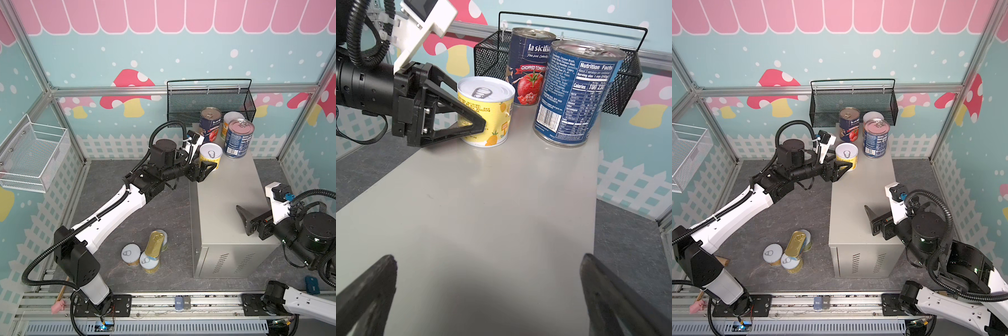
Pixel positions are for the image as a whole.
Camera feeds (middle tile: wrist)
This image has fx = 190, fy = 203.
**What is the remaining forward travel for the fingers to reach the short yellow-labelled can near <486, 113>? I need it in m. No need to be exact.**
0.16 m

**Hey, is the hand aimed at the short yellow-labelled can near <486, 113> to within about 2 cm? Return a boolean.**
false

